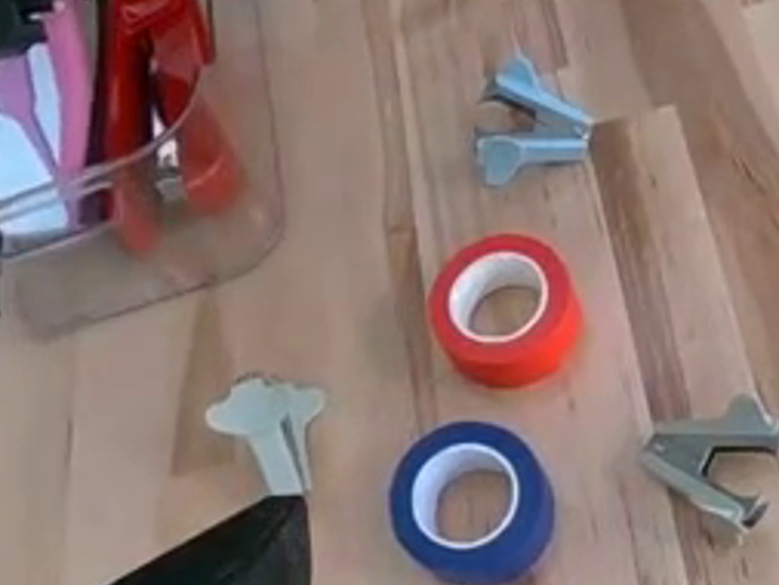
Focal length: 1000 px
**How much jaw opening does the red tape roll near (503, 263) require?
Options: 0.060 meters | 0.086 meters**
0.060 meters

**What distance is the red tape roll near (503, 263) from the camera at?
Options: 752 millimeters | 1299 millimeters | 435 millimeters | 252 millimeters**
435 millimeters

